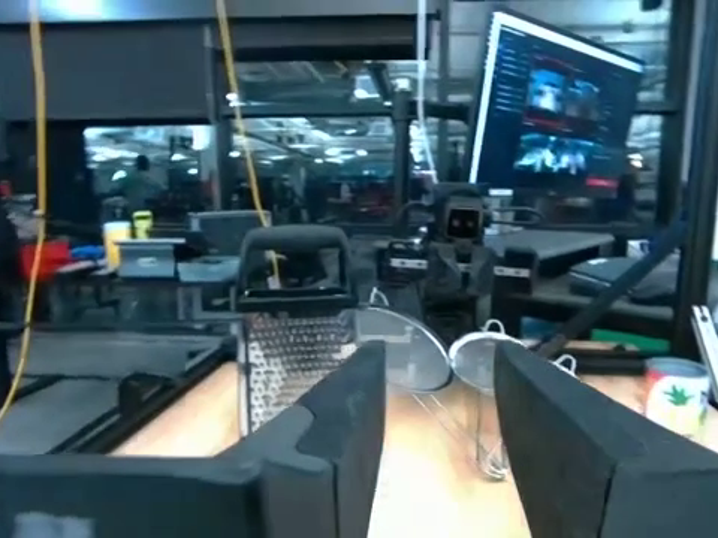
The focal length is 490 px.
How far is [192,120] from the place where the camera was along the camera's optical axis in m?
3.737

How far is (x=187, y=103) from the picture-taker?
12.227 ft

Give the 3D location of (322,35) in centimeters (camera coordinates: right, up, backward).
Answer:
(-25.5, 165.8, -345.6)

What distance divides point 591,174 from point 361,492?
1367mm

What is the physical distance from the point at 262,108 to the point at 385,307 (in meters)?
3.413

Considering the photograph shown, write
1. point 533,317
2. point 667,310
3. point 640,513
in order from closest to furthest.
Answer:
point 640,513 < point 667,310 < point 533,317

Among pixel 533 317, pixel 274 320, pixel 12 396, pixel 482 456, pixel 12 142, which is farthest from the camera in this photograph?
pixel 12 142

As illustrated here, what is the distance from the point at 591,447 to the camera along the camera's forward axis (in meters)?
0.061

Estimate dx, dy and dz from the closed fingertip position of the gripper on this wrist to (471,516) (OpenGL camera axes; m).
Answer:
(0.080, -0.195, -0.301)

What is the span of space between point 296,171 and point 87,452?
3.410 meters

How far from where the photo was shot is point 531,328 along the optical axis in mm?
1030

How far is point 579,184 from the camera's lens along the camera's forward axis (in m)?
1.242

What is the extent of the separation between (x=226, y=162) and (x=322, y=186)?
75.7 cm

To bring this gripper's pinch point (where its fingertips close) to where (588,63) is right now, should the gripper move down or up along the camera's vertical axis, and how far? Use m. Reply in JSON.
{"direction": "up", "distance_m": 0.512}

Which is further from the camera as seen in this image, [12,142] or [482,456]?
[12,142]

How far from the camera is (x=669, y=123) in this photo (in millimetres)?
3049

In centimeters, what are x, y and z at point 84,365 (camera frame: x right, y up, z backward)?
(-191.9, -67.8, -350.9)

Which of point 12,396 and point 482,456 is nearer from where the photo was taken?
point 482,456

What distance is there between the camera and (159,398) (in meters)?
0.648

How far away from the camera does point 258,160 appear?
3.807m

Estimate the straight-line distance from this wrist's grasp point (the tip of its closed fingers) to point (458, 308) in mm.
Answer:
649

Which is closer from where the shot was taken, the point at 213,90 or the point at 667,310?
the point at 667,310

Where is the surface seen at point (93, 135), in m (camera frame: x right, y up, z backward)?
(-2.054, 1.039, -3.895)

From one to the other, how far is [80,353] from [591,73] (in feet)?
12.803

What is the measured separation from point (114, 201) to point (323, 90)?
186.6 centimetres

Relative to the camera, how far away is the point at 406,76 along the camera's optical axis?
358.6cm

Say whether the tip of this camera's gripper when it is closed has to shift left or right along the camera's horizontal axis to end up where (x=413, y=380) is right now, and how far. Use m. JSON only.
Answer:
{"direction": "right", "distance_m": 0.058}
